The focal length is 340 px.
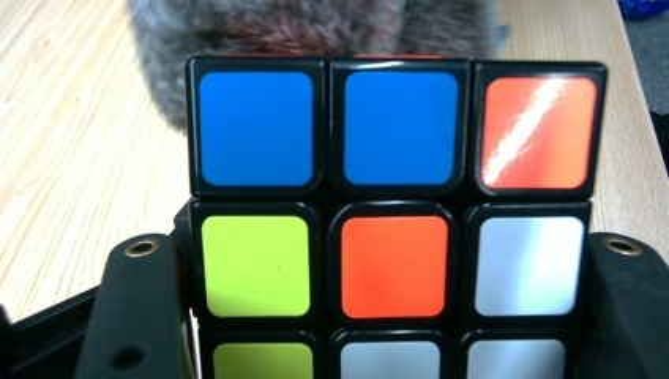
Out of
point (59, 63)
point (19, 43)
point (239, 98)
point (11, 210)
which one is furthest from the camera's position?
point (19, 43)

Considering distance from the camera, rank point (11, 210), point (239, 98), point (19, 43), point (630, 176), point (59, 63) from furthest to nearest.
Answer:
1. point (19, 43)
2. point (59, 63)
3. point (11, 210)
4. point (630, 176)
5. point (239, 98)

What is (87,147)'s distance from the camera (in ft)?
0.729

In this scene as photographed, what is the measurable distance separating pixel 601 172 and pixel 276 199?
0.567 ft

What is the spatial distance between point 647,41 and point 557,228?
152.5cm

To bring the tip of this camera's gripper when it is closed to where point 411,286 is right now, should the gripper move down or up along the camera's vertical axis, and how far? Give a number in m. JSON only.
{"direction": "down", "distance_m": 0.017}

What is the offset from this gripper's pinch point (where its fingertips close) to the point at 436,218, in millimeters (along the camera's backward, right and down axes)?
(47, 9, 3)

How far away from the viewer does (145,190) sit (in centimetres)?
20.0

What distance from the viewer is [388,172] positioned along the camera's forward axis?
0.063 metres

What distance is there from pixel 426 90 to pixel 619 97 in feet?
0.614

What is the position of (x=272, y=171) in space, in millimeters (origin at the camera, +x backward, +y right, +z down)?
(-63, -11, -3)

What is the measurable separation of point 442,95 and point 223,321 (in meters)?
0.060

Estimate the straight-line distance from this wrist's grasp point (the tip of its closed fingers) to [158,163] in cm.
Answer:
15.2

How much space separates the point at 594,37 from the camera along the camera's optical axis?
0.671ft

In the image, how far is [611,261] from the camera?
2.60 inches

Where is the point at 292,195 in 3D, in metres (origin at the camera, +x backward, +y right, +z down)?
(-0.064, -0.008, 0.001)

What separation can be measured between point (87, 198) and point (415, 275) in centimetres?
21.4

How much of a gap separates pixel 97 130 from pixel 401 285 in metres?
0.243

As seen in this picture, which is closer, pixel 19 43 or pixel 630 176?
pixel 630 176

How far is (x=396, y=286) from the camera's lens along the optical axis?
2.62 inches

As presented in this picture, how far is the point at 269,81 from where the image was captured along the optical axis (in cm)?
6.0

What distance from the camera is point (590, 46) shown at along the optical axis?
0.660 feet

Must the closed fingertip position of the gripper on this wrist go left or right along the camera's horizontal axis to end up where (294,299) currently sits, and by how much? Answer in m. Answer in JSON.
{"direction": "left", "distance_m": 0.018}

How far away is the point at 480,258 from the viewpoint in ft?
0.211

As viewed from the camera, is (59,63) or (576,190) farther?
(59,63)

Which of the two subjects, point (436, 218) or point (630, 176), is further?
point (630, 176)

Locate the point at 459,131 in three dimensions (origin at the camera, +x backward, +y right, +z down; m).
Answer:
(-0.061, 0.022, -0.010)
